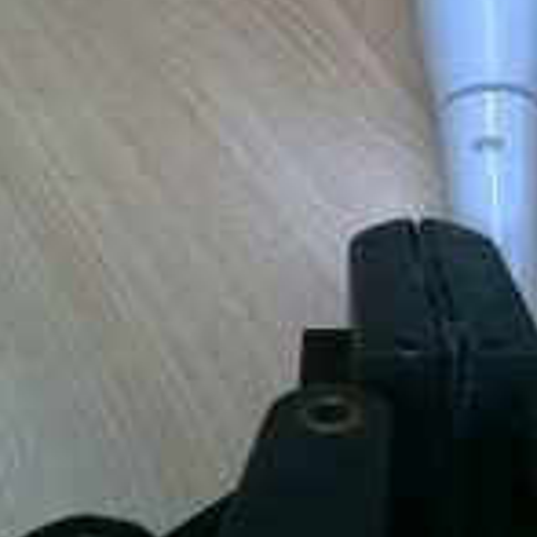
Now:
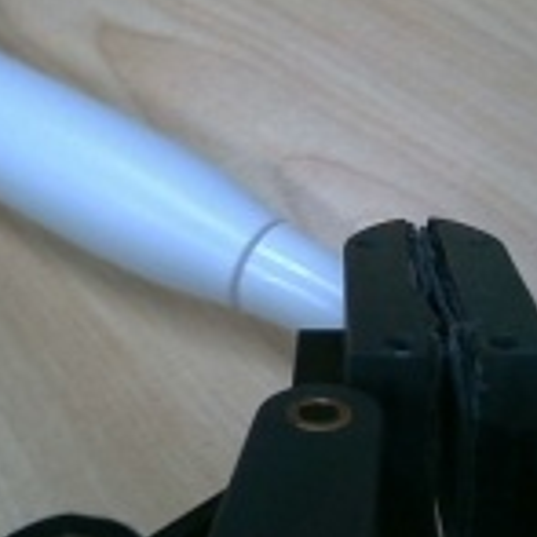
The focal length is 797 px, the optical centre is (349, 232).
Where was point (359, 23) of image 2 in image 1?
out of view
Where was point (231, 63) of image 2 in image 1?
out of view
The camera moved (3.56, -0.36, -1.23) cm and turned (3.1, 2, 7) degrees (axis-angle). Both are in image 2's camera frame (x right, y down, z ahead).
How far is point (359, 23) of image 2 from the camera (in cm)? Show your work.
In image 1: out of view, so can't triangulate
Estimated depth ≈ 16.2 cm
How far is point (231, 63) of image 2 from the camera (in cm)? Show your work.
In image 1: out of view, so can't triangulate
Estimated depth ≈ 16.3 cm
